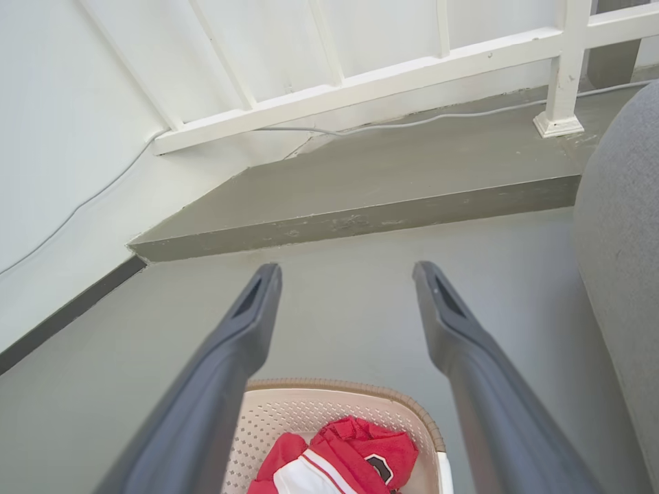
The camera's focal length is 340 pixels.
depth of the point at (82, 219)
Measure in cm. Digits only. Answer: 75.3
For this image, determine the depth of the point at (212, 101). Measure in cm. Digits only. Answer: 79.1
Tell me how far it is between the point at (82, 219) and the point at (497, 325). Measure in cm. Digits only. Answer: 86.7
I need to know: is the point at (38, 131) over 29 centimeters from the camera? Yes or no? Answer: Yes
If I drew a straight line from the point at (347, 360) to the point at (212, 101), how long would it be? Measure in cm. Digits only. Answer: 66.2
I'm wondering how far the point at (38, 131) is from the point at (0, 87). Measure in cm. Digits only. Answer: 8.9
